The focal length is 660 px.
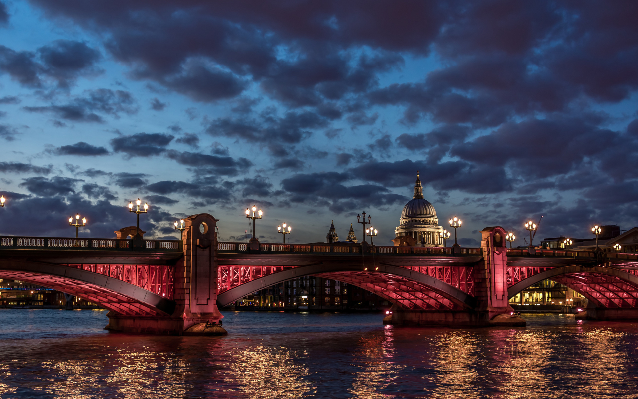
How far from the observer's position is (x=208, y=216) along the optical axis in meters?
59.7

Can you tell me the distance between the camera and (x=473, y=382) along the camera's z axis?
3181cm

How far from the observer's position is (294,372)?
3631 centimetres

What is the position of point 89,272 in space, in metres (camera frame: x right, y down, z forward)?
(-18.87, 6.04, 54.56)

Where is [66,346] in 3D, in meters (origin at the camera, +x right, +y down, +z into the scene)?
(-21.02, 12.22, 55.16)

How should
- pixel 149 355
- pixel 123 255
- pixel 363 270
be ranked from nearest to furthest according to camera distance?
1. pixel 149 355
2. pixel 123 255
3. pixel 363 270

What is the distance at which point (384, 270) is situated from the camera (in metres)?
70.2

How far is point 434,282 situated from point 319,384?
142ft

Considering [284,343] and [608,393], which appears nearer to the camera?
[608,393]

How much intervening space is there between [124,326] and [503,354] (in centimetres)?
4014

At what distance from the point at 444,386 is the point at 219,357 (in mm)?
16971

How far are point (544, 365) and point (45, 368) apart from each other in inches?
1154

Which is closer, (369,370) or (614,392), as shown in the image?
(614,392)

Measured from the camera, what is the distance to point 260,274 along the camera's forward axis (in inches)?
2552

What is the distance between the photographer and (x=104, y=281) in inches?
2172

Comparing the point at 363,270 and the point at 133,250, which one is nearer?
the point at 133,250

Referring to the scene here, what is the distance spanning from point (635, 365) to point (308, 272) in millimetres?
33590

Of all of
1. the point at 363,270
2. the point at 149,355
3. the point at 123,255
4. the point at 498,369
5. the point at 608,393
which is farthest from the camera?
the point at 363,270

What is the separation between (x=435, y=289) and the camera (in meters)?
74.0

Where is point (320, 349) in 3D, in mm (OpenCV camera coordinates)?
(89, 11500, 50656)

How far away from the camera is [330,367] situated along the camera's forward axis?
128 ft

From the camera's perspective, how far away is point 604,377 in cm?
3428

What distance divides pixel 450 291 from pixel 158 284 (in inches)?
1301
